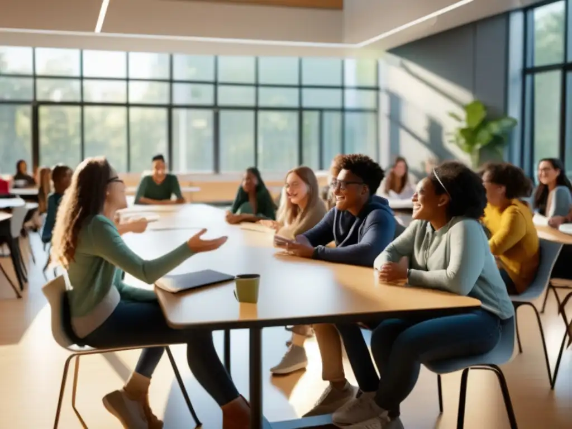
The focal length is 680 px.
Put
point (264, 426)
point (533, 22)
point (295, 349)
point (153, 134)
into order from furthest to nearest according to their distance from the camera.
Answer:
point (153, 134)
point (533, 22)
point (295, 349)
point (264, 426)

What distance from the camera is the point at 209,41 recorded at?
42.4ft

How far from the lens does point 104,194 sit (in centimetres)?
270

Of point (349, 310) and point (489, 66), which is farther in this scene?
point (489, 66)

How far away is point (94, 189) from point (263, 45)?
11.1 meters

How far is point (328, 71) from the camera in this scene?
16.4m

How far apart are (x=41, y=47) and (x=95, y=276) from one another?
11.9 m

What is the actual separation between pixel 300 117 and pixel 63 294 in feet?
46.0

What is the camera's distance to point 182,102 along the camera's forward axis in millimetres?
15750

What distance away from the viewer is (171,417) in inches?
124

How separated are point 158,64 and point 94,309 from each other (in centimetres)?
1364

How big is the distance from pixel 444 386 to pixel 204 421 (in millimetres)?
1337

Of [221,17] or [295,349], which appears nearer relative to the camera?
[295,349]

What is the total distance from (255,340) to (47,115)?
13.8 meters

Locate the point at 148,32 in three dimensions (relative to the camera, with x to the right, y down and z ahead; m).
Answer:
(-2.40, -3.16, 11.77)

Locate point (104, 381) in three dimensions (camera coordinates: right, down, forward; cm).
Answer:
(-100, 92, 371)

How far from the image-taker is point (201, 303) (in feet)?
7.32

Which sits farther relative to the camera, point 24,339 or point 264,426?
point 24,339

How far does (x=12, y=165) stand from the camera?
48.4 ft

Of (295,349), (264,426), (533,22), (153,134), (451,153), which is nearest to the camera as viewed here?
(264,426)

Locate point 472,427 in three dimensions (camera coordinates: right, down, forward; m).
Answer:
(0.84, 0.95, 3.04)

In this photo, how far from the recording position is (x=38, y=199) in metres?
10.6

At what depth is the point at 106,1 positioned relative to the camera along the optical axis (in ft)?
35.8
